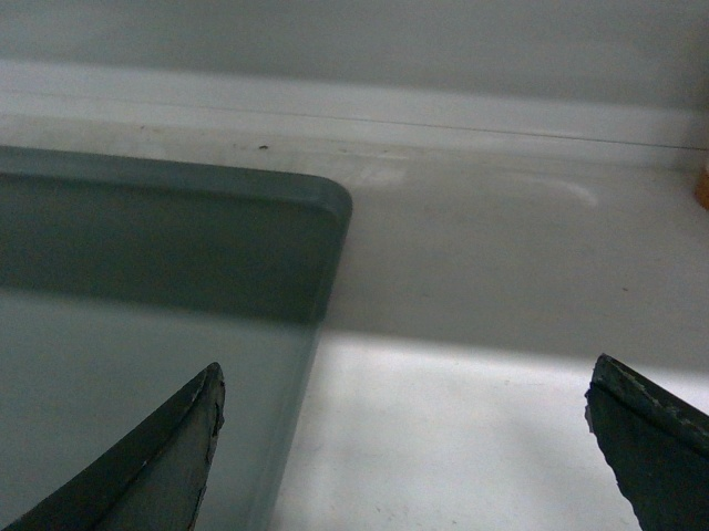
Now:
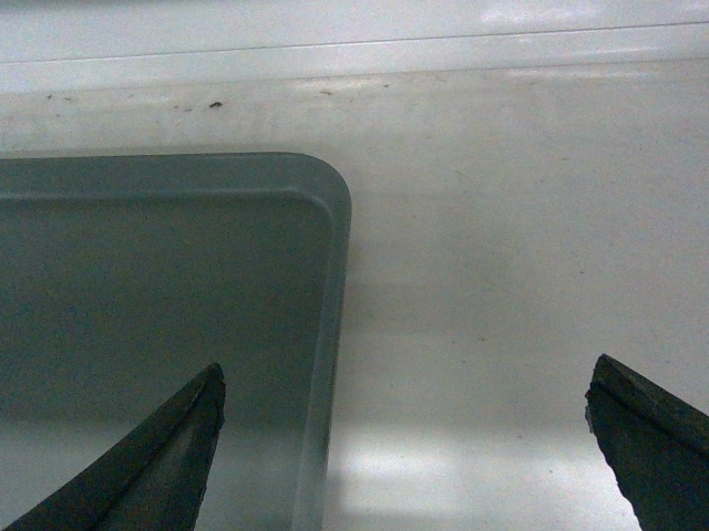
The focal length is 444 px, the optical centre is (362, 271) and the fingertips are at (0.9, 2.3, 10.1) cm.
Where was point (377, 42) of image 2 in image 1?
[385, 123]
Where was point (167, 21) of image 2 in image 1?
[237, 89]
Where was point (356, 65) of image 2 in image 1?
[367, 136]
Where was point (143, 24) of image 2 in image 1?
[219, 90]
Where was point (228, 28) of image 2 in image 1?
[280, 99]
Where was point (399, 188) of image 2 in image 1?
[385, 210]
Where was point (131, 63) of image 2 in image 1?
[206, 113]
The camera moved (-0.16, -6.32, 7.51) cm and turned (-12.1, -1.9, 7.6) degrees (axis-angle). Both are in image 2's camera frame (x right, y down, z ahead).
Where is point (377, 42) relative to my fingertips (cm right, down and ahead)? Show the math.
Match in image 1: (385, 123)
Lens distortion: small
Corrected for the turn = (385, 123) rotated by (12.1, 1.9, -7.6) degrees = (374, 6)
Shift in y = 6 - 42 = -36 px
Pixels from centre = 6 - 271 = -265 px
Depth = (focal length * move down - pixels from centre * move ahead) / shift = (444 * (-6.32) - (-265) * 7.51) / (-36) = (-2806.08 - (-1990.15)) / (-36) = -815.93 / (-36) = 22.7 cm
Right of the camera = (x - centre x) * depth / focal length = (377 - 362) * 22.7 / 444 = 0.8 cm
Down from the camera = (y - centre y) * depth / focal length = (42 - 271) * 22.7 / 444 = -11.7 cm
Offset = (right, down, depth) - fingertips = (0.8, -11.7, 22.7) - (0.9, 2.3, 10.1) = (-0.1, -14.0, 12.6) cm
Would the fingertips close on that exact spot? no
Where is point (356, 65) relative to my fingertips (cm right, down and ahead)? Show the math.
Match in image 1: (367, 136)
Lens distortion: small
Corrected for the turn = (367, 136) rotated by (12.1, 1.9, -7.6) degrees = (357, 25)
Shift in y = 25 - 65 = -40 px
Pixels from centre = 25 - 271 = -246 px
Depth = (focal length * move down - pixels from centre * move ahead) / shift = (444 * (-6.32) - (-246) * 7.51) / (-40) = (-2806.08 - (-1847.46)) / (-40) = -958.62 / (-40) = 24.0 cm
Right of the camera = (x - centre x) * depth / focal length = (356 - 362) * 24.0 / 444 = -0.3 cm
Down from the camera = (y - centre y) * depth / focal length = (65 - 271) * 24.0 / 444 = -11.1 cm
Offset = (right, down, depth) - fingertips = (-0.3, -11.1, 24.0) - (0.9, 2.3, 10.1) = (-1.2, -13.4, 13.9) cm
Would the fingertips close on that exact spot? no
